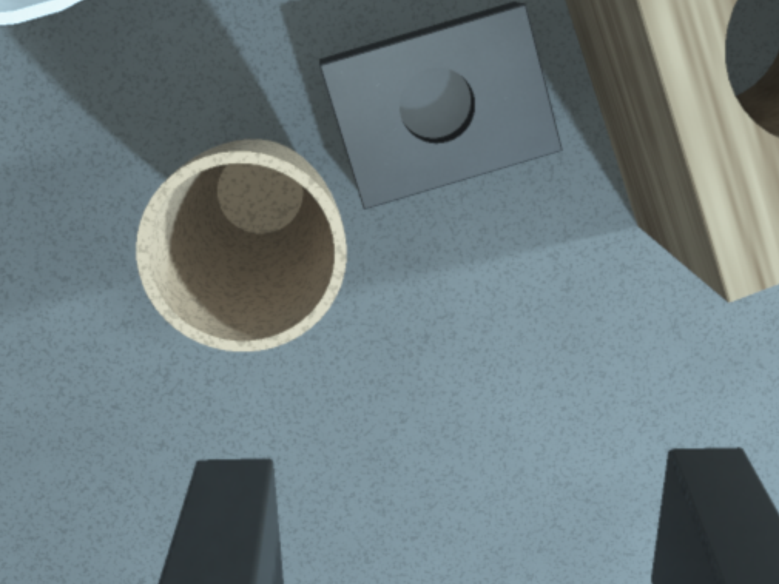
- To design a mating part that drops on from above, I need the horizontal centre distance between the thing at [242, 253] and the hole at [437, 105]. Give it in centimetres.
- 6 cm
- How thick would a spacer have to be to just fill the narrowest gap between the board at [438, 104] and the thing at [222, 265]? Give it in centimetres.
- 1 cm
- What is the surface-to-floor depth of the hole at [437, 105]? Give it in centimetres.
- 1 cm
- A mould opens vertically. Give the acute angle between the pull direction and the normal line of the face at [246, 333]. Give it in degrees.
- 87°
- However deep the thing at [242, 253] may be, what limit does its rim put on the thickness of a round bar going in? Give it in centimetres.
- 4 cm
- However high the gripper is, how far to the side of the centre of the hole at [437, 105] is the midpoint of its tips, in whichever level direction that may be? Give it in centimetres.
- 3 cm
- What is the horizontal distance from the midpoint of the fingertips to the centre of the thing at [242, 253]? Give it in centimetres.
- 4 cm
